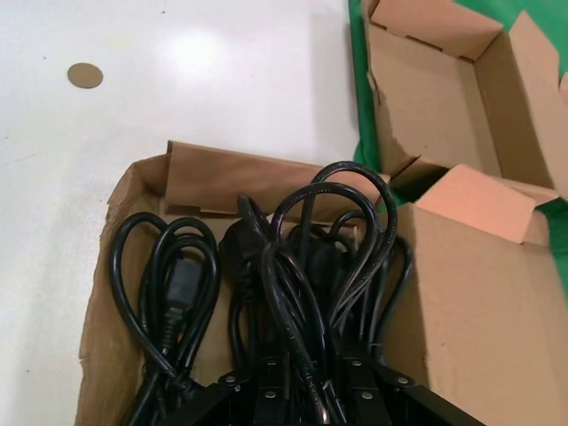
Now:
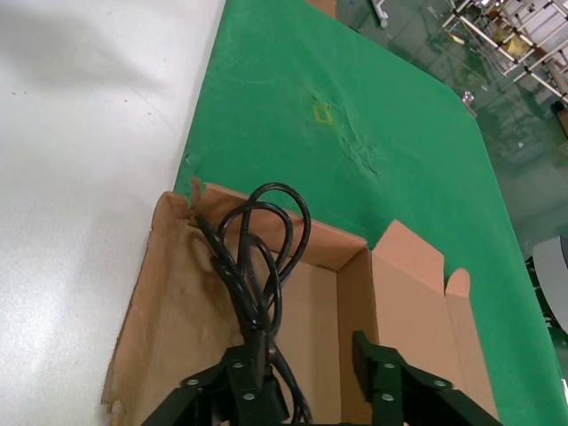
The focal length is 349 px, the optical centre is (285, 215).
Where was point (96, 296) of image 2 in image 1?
[327, 62]
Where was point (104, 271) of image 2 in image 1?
[326, 48]
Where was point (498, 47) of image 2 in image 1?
out of view
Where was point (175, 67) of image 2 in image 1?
out of view
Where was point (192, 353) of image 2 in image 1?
[394, 98]
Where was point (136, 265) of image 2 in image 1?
[343, 47]
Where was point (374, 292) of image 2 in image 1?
[514, 58]
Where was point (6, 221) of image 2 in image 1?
[263, 16]
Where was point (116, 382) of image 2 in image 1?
[376, 82]
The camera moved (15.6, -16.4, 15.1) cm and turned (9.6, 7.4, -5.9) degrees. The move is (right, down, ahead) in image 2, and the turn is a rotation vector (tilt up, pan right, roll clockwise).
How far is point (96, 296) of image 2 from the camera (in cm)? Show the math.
Same point in image 1: (327, 62)
Lens distortion: small
Corrected for the turn = (327, 62) rotated by (-9.6, -7.4, 5.9) degrees = (292, 131)
Shift in x = 292 - 96 = 196 px
Pixels from centre = 292 - 285 = 7 px
Depth = (focal length × move right - pixels from centre × move ahead) / shift = (349 × 15.6 - 7 × 15.1) / 196 = (5444.4 - 105.7) / 196 = 5338.7 / 196 = 27.2 cm
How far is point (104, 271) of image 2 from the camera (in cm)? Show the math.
Same point in image 1: (326, 48)
Lens distortion: small
Corrected for the turn = (326, 48) rotated by (-9.6, -7.4, 5.9) degrees = (292, 119)
Shift in x = 292 - 104 = 188 px
Pixels from centre = 292 - 285 = 7 px
Depth = (focal length × move right - pixels from centre × move ahead) / shift = (349 × 15.6 - 7 × 15.1) / 188 = (5444.4 - 105.7) / 188 = 5338.7 / 188 = 28.4 cm
